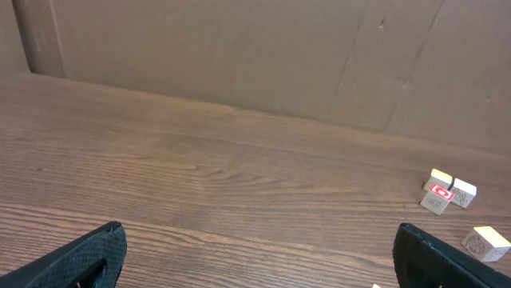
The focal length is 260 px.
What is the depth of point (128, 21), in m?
0.56
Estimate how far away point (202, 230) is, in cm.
29.6
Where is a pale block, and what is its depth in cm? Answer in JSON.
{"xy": [464, 189], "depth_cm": 40.7}
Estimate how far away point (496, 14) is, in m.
0.50
